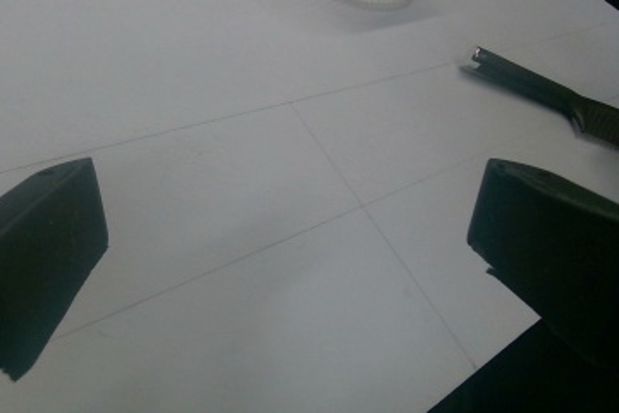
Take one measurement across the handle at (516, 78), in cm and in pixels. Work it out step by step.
Real size ≈ 10.5 cm
Edge pixels: (472, 57), (576, 106)
Size in the image = √((576 - 472)² + (106 - 57)²) = 115 px
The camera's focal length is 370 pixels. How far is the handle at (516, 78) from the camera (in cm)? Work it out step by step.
Distance = focal length · real size / size in the image = 370 · 10.5 / 115 = 33.8 cm
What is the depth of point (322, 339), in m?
0.184
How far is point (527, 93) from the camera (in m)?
0.338
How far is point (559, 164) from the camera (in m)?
0.303
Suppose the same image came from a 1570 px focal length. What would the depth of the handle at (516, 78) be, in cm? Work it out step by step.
Distance = focal length · real size / size in the image = 1570 · 10.5 / 115 = 143.3 cm
